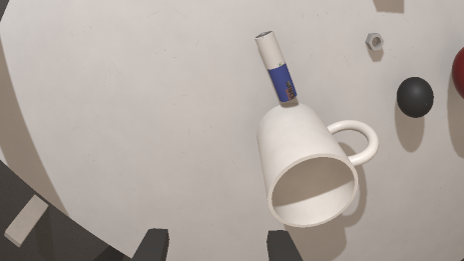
Give the lateral move that would center the gripper on the mug seen at (313, 178).
1) left 9.4 centimeters
2) right 9.4 centimeters

2

Give the lateral move that would center the gripper on the nut seen at (378, 43).
1) right 15.9 centimeters
2) left 15.9 centimeters

1

Give the lateral move that would center the gripper on the ball seen at (415, 97).
1) left 19.3 centimeters
2) right 19.3 centimeters

2

Give the lateral move that would center the gripper on the battery seen at (276, 66).
1) right 5.0 centimeters
2) left 5.0 centimeters

1

